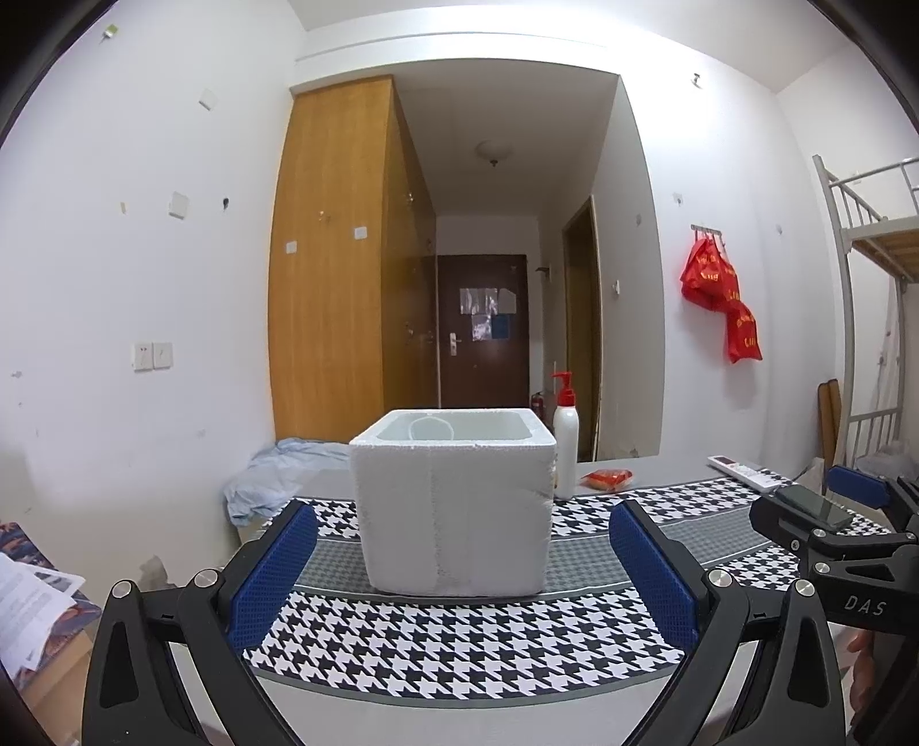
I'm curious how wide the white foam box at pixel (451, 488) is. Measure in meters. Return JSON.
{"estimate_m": 0.173}
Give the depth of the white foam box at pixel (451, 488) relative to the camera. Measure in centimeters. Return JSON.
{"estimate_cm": 29.1}
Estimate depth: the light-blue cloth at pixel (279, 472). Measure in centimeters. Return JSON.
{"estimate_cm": 128.3}
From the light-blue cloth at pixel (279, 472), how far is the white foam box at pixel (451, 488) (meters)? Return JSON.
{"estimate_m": 1.255}
